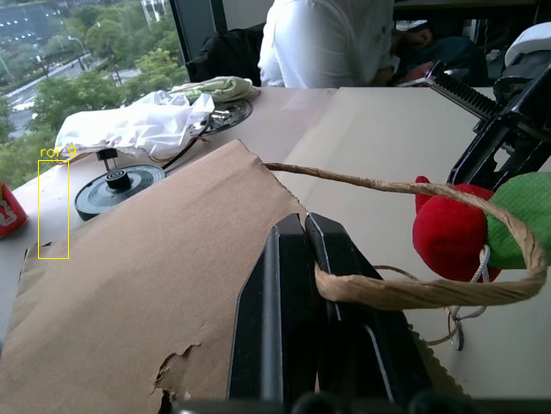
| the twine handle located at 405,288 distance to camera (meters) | 0.059 |
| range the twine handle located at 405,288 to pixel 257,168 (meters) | 0.109 |
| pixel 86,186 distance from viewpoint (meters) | 0.469 |
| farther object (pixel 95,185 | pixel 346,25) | pixel 346,25 |
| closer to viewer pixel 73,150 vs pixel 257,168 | pixel 257,168 |
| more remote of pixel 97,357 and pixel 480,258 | pixel 480,258 |
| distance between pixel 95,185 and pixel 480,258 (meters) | 0.471 |
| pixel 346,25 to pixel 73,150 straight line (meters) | 0.653 |
